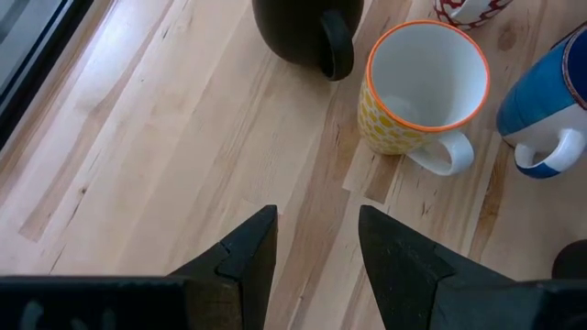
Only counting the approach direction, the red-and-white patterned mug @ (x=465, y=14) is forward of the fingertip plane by 21.3 cm.
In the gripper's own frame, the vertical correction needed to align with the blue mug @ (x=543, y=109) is 2.0 cm up.
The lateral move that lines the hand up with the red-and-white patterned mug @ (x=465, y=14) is 14.9 cm to the right.
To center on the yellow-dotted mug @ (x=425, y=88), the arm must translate right.
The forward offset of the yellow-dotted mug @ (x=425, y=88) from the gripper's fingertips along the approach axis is 18.2 cm.
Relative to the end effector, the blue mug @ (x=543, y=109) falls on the right.
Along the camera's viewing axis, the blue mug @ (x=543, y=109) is 22.6 cm out.
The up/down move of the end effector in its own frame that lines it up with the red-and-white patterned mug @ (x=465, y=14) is 9.7 cm up.
